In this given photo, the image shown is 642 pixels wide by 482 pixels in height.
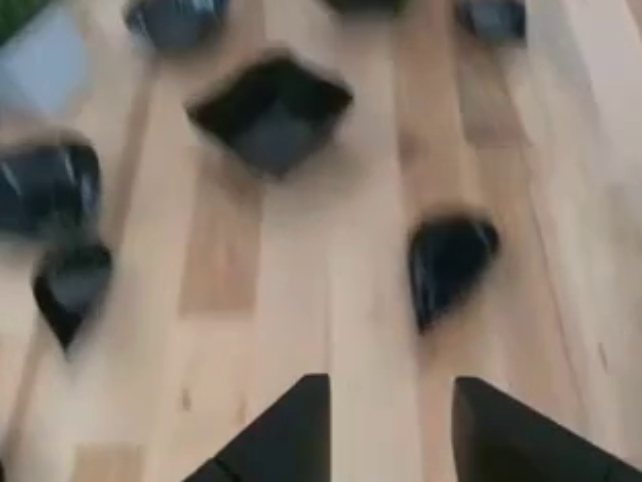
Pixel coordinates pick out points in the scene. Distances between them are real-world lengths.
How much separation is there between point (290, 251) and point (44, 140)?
193 millimetres

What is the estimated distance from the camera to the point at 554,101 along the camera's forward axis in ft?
1.461

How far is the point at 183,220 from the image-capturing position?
429 mm

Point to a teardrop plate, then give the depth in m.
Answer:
[452,259], 0.365 m

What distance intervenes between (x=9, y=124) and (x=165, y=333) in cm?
25.0

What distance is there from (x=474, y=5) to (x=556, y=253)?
241mm

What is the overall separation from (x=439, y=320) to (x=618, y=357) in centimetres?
9.1

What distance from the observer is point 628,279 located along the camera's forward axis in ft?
1.157

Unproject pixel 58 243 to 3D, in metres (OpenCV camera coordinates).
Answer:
(-0.166, 0.002, 0.424)

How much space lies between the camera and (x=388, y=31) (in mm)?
522

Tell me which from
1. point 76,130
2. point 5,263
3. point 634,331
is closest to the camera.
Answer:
point 634,331

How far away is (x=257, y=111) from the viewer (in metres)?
0.464

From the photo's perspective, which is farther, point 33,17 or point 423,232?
point 33,17

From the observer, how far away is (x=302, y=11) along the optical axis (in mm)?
555

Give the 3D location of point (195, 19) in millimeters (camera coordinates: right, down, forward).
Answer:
(-98, -174, 540)

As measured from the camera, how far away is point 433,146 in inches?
17.20

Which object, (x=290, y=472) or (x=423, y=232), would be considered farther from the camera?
(x=423, y=232)

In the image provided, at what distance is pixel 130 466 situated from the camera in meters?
0.329
